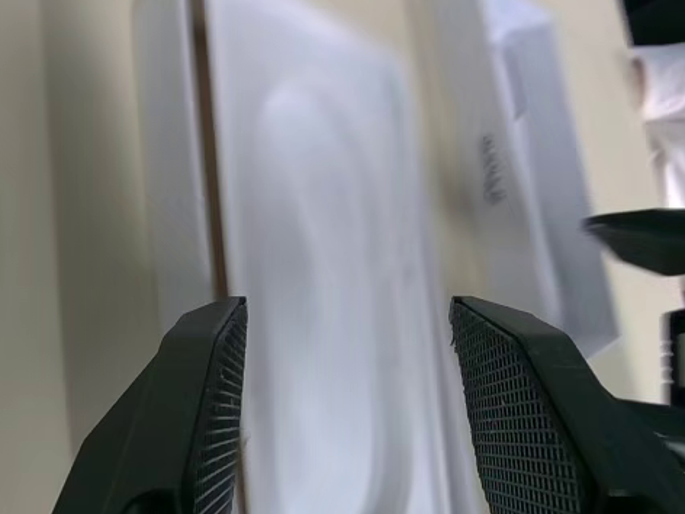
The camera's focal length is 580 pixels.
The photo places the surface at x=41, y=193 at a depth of 10.9 centimeters.
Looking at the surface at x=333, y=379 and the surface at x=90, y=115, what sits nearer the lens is the surface at x=90, y=115.
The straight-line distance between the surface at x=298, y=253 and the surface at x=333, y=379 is 3.5 centimeters.
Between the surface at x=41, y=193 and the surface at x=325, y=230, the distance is 7.8 centimeters.
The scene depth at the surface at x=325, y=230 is 16.5 centimeters.
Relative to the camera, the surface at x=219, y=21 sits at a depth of 13.6 centimeters.
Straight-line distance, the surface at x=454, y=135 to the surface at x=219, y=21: 14.6 centimeters.
